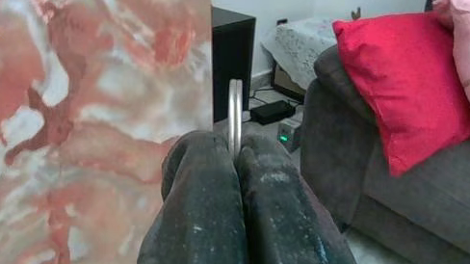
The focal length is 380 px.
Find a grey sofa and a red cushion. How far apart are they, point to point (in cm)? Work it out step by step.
Grey sofa: at (418, 198), depth ~ 77.2 cm
Red cushion: at (383, 76), depth ~ 74.5 cm
Difference in the image plane ~ 25.7 cm
Depth difference = 77.2 - 74.5 = 2.7 cm
Distance = sqrt(difference in the image plane**2 + depth difference**2) = sqrt(25.7**2 + 2.7**2) = 25.8 cm
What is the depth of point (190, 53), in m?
0.338
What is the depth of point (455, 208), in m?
0.731
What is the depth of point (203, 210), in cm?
6.0
